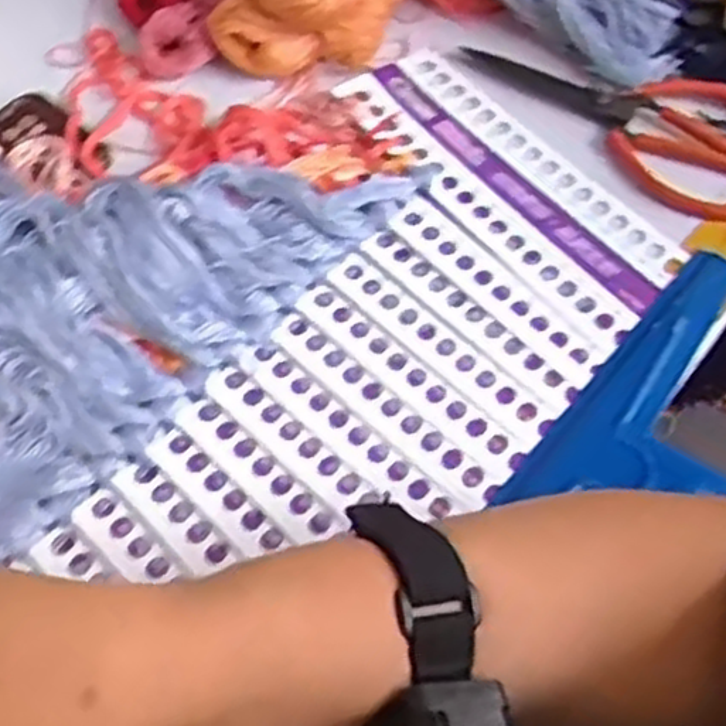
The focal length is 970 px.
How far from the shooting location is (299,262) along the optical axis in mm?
527

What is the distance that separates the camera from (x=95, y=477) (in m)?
0.464

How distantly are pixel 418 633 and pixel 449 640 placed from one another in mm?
11

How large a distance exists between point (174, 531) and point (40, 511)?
0.063 meters

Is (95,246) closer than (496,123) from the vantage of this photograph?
Yes

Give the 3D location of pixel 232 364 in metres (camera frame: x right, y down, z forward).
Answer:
(-0.068, 0.001, 0.503)

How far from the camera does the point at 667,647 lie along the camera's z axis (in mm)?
338

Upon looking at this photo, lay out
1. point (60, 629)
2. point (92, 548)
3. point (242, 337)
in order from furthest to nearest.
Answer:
point (242, 337) → point (92, 548) → point (60, 629)

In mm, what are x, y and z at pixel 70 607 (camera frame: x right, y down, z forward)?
(-79, 66, 261)

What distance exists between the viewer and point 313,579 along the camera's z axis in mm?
295

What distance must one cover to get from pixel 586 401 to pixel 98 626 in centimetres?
31.5

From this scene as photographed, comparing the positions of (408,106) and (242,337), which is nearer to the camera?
(242,337)

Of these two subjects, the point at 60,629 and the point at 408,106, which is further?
the point at 408,106

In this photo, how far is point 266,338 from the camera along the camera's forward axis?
0.511 m

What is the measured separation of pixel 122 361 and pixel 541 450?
0.214 meters

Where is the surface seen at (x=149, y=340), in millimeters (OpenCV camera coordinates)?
(-110, -12, 495)

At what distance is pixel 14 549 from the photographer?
44.8cm

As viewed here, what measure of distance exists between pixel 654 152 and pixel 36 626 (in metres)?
0.469

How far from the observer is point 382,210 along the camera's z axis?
21.24 inches

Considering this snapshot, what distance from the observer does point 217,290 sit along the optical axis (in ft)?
1.663

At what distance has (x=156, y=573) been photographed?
1.486ft

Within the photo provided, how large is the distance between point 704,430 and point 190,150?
0.819 metres

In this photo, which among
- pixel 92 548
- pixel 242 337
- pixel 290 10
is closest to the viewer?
pixel 92 548
